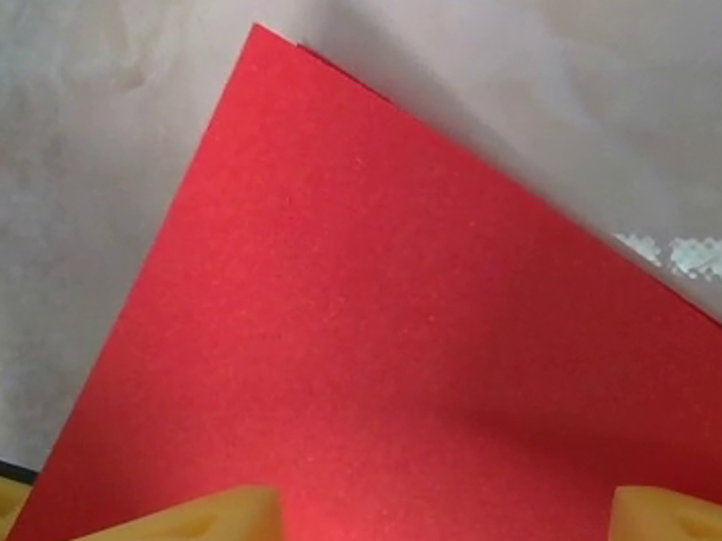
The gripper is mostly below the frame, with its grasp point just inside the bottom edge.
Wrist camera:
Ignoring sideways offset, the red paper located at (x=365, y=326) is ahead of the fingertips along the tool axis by 0.024 metres.
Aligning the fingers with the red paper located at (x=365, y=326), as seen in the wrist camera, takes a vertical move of 0.012 metres up.
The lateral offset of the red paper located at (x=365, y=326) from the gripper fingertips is 0.011 metres left.
